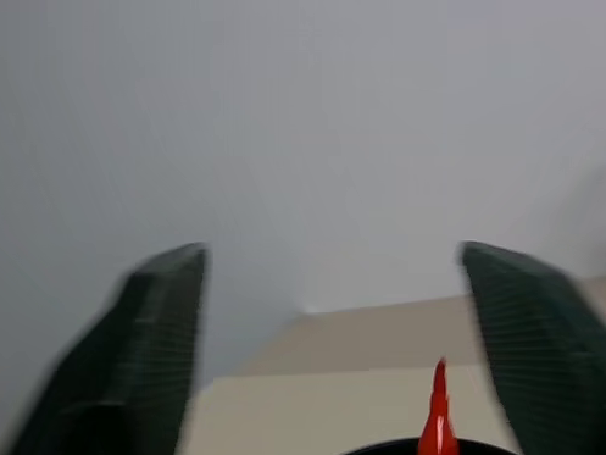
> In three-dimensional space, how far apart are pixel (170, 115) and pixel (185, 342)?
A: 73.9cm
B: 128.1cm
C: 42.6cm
A
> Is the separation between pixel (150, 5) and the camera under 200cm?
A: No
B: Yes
B
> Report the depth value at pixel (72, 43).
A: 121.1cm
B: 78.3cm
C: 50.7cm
B
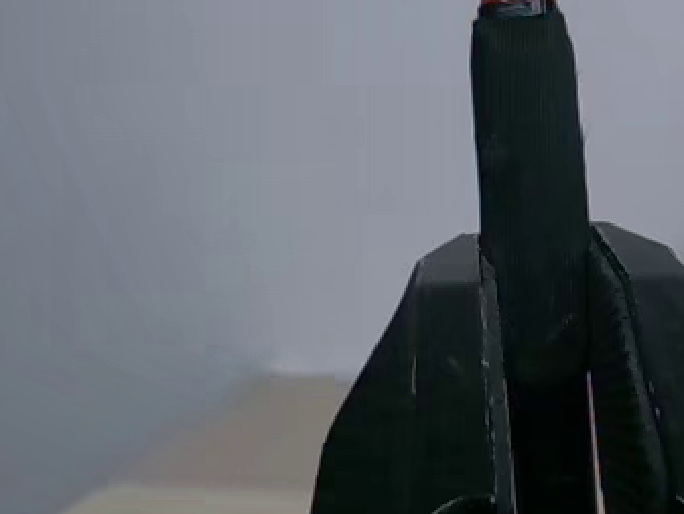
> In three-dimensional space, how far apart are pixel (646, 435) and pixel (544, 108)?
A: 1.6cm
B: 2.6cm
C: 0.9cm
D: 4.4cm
D
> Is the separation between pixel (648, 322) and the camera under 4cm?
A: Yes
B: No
B
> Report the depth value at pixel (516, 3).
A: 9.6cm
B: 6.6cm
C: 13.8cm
A
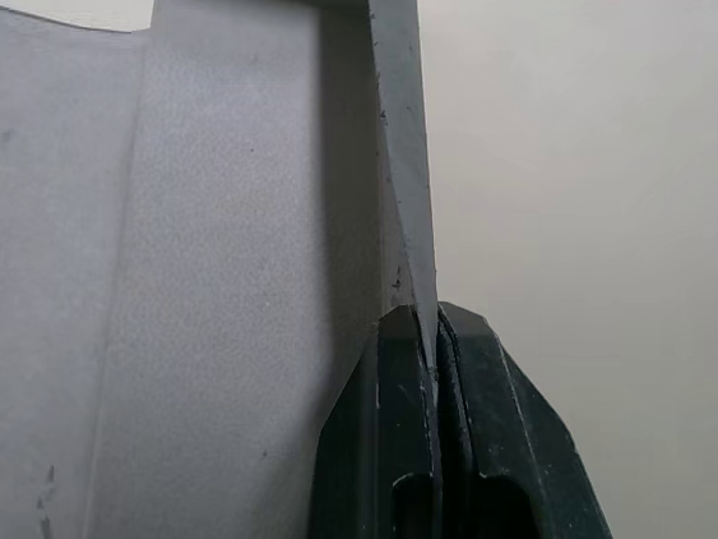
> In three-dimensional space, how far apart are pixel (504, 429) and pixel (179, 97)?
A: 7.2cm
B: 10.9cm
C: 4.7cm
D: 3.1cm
B
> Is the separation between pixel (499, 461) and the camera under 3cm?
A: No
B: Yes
A
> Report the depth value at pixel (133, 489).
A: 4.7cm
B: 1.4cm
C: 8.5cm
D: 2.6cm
C
